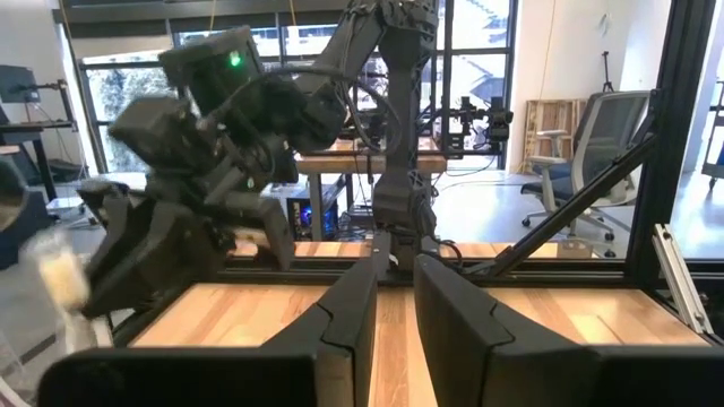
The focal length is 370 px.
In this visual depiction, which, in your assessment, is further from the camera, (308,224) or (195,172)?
(308,224)

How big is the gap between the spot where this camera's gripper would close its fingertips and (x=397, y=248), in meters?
0.483

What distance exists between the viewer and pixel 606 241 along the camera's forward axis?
8.634ft

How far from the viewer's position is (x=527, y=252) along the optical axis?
22.07 inches

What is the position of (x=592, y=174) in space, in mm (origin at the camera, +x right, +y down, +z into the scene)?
(1352, -191, 2155)

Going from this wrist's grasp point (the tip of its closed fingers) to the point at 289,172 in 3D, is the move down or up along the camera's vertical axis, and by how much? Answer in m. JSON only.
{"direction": "up", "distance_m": 0.052}

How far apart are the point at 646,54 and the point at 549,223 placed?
4294mm

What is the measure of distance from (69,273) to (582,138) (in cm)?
238.8

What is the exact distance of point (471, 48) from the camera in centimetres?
430.5

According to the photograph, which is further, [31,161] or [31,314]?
[31,161]

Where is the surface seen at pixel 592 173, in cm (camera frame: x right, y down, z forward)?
(135.1, -19.8, 215.3)

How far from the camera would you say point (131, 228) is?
0.249 m

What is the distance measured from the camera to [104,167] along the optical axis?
4.794 meters

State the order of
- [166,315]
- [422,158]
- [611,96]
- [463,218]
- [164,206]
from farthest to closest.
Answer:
[463,218]
[611,96]
[422,158]
[166,315]
[164,206]

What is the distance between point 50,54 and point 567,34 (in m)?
5.859

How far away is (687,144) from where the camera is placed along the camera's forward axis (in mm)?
481

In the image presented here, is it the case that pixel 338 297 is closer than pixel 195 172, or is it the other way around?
pixel 338 297

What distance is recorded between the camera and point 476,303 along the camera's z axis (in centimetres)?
7.4

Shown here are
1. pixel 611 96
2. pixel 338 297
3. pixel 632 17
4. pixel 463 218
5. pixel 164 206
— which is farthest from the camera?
pixel 632 17

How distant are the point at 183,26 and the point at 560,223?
5039mm

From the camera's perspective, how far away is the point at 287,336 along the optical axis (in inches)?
2.40

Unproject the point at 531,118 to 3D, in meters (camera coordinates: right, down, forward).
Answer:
(1.924, -1.025, 4.203)

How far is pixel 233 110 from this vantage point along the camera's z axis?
287 millimetres

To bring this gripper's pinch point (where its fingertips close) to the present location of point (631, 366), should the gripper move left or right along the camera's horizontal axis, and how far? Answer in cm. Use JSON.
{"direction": "right", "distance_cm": 1.6}

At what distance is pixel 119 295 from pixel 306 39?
456.0 centimetres

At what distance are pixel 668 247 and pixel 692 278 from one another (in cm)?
7.8

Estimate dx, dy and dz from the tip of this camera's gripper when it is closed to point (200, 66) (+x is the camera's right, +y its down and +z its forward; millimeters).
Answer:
(-133, -125, 163)
